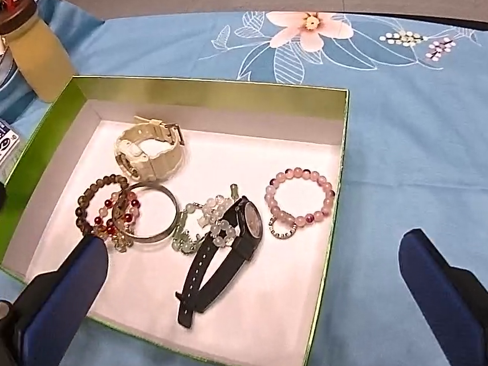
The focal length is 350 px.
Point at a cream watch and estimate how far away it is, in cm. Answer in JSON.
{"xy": [142, 166], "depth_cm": 29.8}
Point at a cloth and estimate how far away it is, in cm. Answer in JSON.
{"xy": [459, 147], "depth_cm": 29.8}
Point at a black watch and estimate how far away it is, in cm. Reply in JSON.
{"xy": [196, 297], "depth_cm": 23.4}
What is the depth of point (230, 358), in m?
0.22
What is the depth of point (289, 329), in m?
0.23
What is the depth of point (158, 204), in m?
0.31
